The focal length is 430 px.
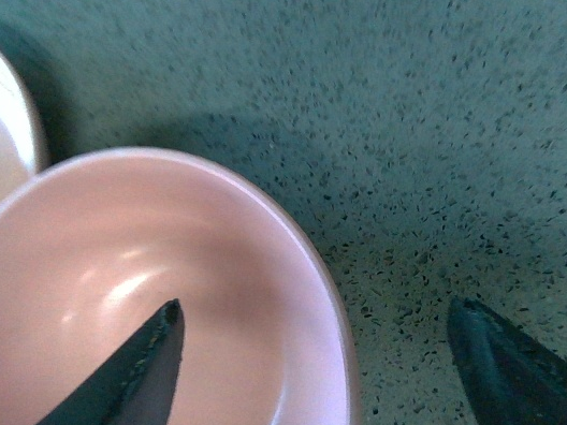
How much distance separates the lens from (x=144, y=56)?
0.20 m

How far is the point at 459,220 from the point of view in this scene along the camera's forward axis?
160 mm

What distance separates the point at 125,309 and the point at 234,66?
117mm

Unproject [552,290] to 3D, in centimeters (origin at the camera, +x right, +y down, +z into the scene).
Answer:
(9.3, 2.7, 15.0)

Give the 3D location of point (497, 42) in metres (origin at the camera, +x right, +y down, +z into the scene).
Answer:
(0.083, -0.066, 0.168)

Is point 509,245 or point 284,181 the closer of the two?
point 509,245

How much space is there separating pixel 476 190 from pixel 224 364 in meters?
0.12

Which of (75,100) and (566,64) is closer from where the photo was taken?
(566,64)

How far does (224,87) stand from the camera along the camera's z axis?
0.627 ft

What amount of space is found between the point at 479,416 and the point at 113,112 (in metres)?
0.19

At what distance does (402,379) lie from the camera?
0.15 meters

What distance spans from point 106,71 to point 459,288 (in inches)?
7.33

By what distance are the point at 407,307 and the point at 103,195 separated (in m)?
0.12

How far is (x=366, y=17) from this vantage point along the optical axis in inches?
7.17

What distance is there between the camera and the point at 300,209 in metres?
0.17

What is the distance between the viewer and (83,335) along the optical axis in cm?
17.1

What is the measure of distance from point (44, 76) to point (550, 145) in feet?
0.76

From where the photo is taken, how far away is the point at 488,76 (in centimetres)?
16.7

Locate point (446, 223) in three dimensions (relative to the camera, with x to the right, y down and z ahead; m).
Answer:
(0.060, 0.004, 0.161)

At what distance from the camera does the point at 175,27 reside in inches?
7.98

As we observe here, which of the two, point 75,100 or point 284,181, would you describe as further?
point 75,100
